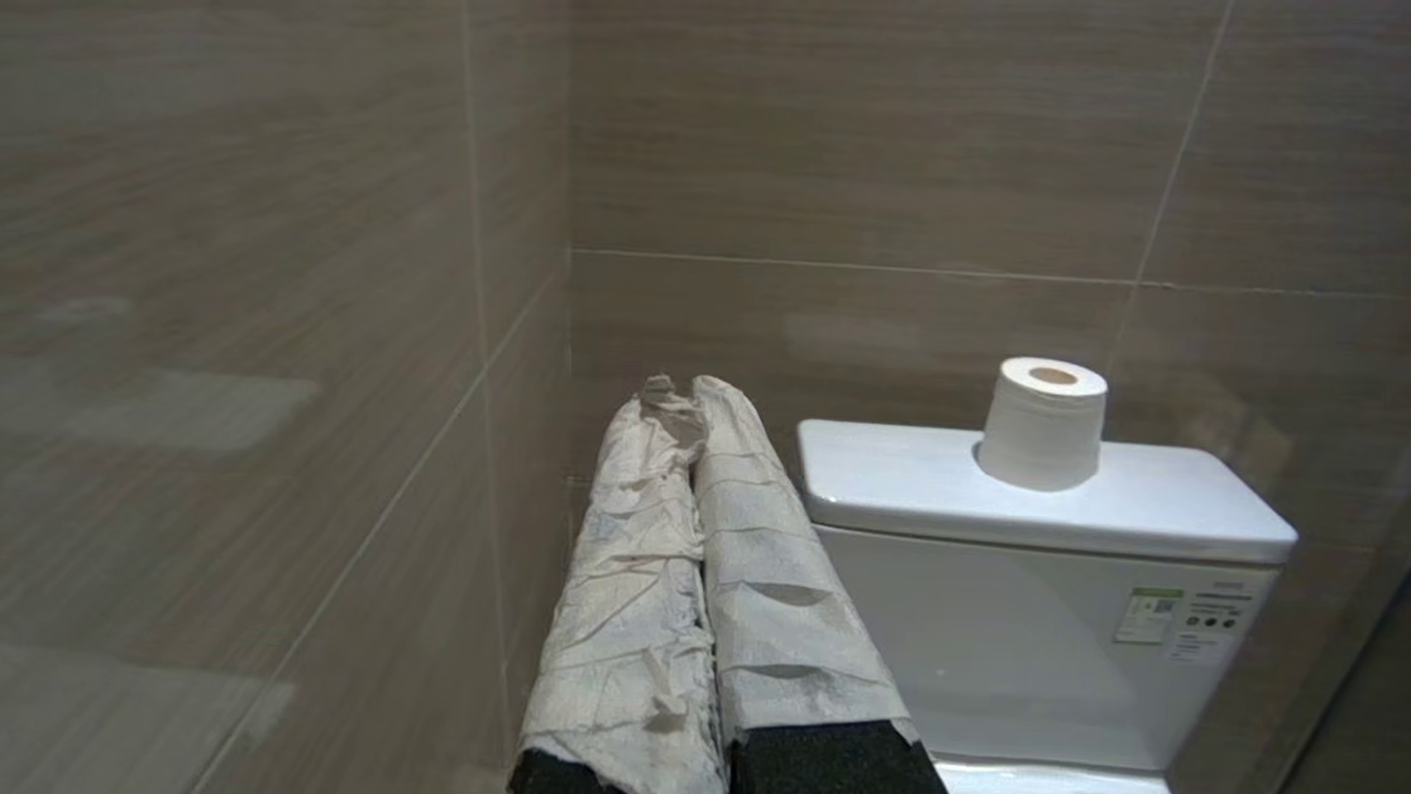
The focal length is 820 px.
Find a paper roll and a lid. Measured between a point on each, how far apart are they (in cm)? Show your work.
Paper roll: pixel (1042, 427), depth ≈ 72.0 cm
Lid: pixel (1166, 506), depth ≈ 72.1 cm
Gap across the image ≈ 13.2 cm
Depth gap = 72.1 - 72.0 = 0.1 cm
Straight-line distance = sqrt(gap across the image^2 + depth gap^2) = sqrt(13.2^2 + 0.1^2) = 13.2 cm
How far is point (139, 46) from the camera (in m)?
0.235
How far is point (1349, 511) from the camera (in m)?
0.910
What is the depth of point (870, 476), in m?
0.755
